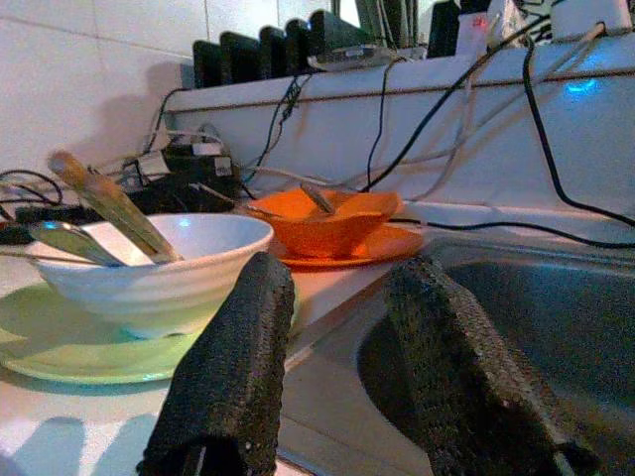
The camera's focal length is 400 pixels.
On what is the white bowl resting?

On a green plate.

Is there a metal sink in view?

Yes, a metal sink is in view.

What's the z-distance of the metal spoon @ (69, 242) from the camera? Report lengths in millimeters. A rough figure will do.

208

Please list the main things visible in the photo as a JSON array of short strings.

["white bowl", "green plate", "orange bowl", "orange plate", "utensils", "metal sink", "cables", "black gripper fingers"]

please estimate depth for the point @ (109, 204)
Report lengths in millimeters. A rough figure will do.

201

